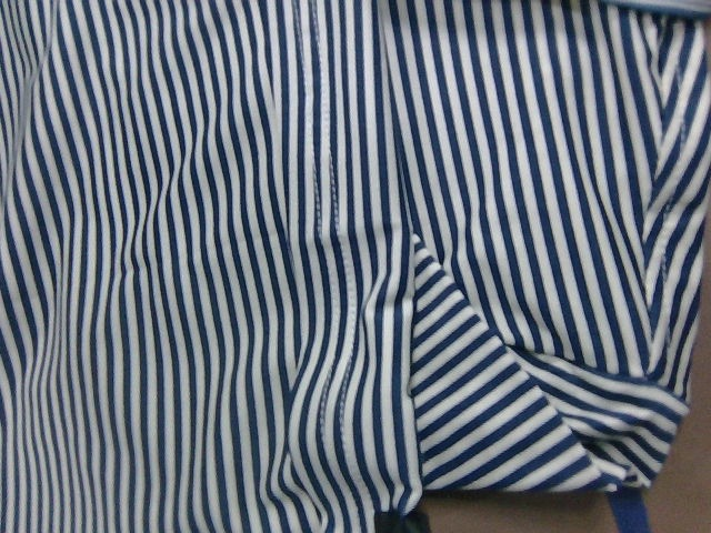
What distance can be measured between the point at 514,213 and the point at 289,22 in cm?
10.7

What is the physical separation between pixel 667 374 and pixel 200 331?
0.156 meters

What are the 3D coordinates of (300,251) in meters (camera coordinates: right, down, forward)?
(-0.020, -0.005, 0.181)

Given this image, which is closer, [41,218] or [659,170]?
[659,170]

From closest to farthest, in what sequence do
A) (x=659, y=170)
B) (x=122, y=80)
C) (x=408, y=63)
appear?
1. (x=659, y=170)
2. (x=408, y=63)
3. (x=122, y=80)

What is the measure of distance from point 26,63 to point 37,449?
16.4 centimetres

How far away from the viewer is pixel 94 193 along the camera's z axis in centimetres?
20.9

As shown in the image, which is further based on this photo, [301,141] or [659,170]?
[301,141]

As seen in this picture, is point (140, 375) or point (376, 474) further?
point (140, 375)

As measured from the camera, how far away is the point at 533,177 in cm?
16.6

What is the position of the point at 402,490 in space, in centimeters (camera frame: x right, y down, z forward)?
(1.5, 7.2, 16.4)

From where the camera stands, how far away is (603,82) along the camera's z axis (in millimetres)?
163

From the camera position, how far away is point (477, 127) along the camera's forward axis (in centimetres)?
17.4

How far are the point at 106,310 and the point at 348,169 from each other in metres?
0.112

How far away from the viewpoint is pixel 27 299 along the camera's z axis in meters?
0.214

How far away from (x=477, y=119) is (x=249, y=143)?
8.3 centimetres

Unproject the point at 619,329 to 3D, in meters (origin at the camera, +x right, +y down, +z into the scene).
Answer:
(0.079, 0.019, 0.155)

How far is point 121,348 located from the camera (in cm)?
20.0

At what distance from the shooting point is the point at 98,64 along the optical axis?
0.691 feet

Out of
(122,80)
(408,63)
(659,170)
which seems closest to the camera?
(659,170)

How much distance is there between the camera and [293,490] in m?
0.178

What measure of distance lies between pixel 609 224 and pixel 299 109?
0.366 feet

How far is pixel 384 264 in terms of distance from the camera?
0.566 ft
